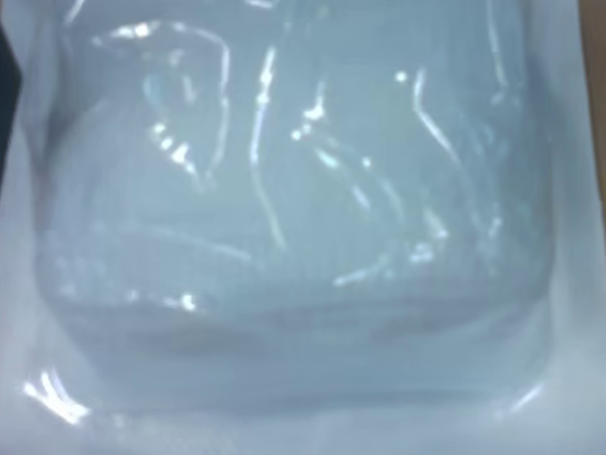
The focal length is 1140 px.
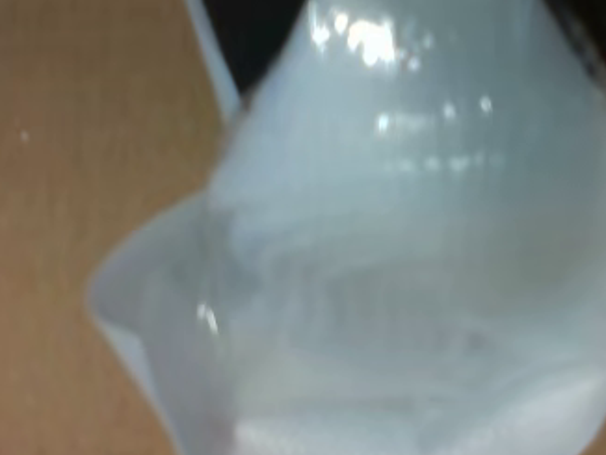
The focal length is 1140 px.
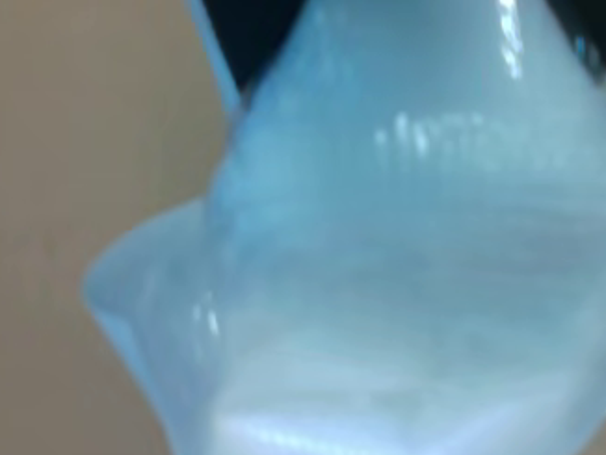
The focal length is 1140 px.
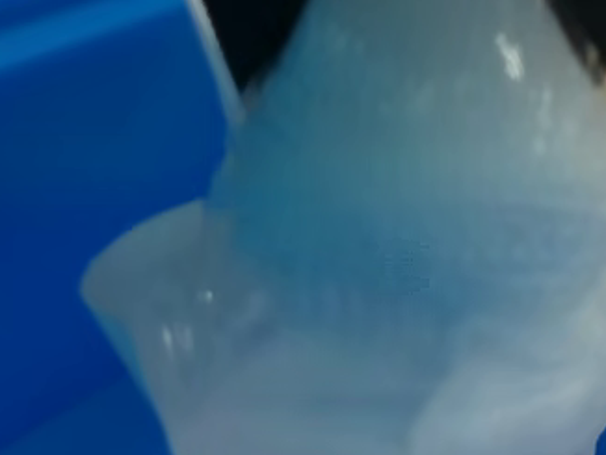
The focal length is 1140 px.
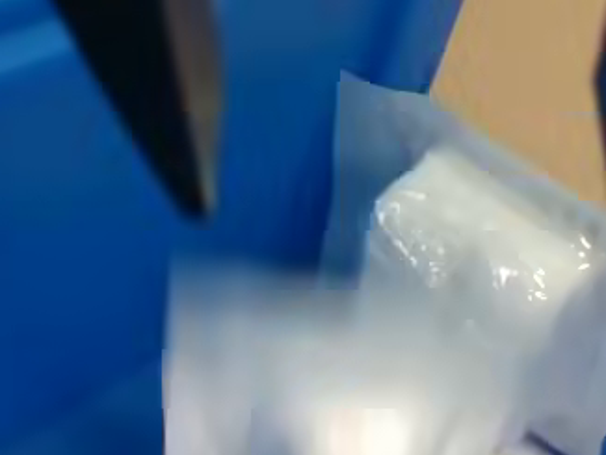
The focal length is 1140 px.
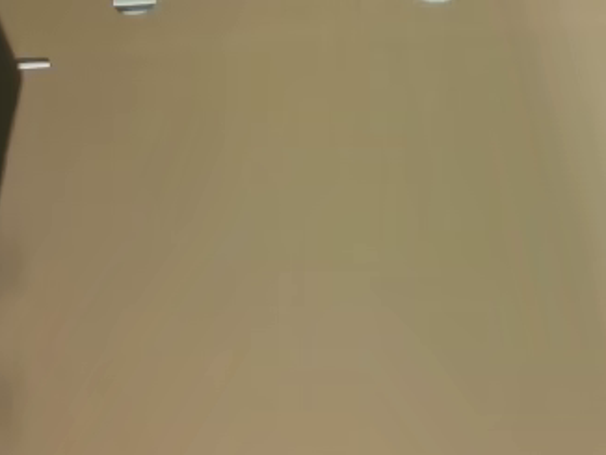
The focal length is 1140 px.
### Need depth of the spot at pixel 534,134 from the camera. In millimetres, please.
616 mm.

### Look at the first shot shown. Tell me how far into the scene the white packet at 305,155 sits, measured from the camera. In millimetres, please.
109 mm.

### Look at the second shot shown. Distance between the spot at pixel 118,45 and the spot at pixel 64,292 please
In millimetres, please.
31 mm.

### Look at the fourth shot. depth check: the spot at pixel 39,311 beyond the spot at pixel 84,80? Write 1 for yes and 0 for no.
1

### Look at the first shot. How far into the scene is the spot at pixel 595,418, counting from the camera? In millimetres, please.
121 mm.

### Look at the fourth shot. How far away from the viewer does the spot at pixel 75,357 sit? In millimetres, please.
281 mm.

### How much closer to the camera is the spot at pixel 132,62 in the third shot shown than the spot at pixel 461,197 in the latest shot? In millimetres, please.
282 mm.

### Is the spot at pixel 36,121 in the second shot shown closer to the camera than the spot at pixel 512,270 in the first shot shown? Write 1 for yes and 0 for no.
0

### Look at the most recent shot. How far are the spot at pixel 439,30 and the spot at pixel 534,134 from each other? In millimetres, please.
86 mm.

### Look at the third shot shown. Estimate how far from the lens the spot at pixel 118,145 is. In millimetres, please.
302 mm.

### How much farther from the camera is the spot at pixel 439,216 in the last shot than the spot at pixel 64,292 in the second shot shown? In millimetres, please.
463 mm.

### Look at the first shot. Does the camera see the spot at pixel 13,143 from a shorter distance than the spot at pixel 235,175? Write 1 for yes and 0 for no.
0

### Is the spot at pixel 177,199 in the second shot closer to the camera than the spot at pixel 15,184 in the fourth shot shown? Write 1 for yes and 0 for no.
1

